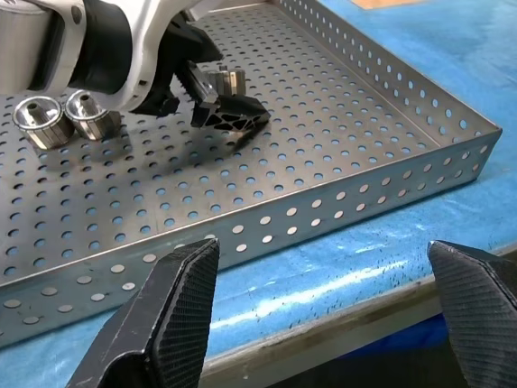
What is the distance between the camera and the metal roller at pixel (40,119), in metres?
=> Maybe 0.259 metres.
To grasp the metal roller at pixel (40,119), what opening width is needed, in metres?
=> It's about 0.031 metres across.
